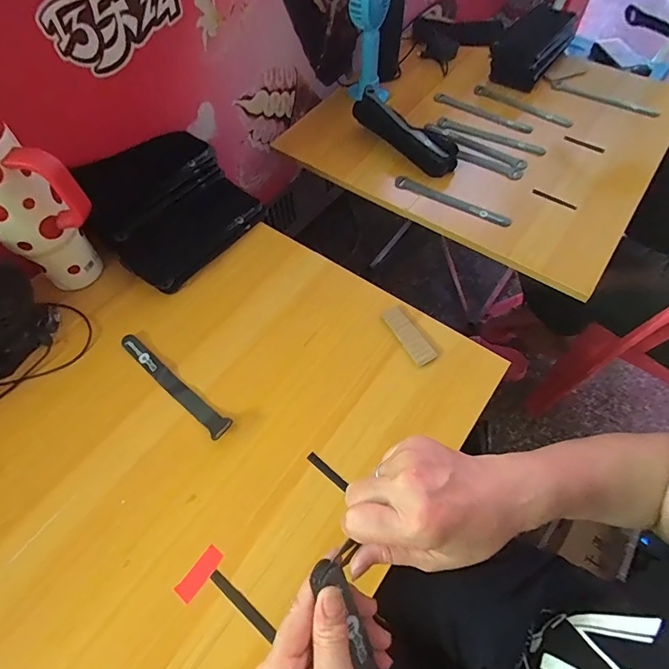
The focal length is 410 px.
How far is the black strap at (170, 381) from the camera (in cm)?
47.6
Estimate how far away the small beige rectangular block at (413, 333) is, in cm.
49.8
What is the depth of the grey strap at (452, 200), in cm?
66.2
